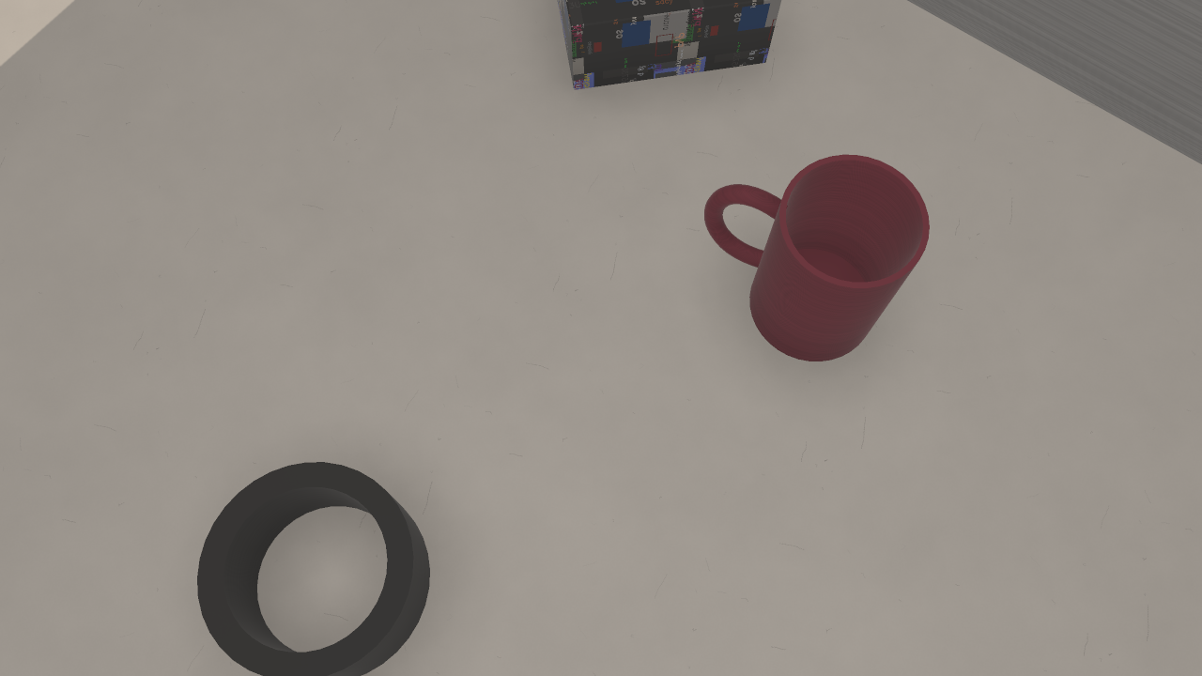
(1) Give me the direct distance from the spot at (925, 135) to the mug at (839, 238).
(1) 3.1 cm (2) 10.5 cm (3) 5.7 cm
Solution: 2
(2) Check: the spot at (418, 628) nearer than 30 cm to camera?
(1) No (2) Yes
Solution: 1
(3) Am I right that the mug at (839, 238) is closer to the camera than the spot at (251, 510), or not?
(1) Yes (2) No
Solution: 2
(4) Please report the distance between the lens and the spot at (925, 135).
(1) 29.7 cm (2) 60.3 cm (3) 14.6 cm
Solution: 2
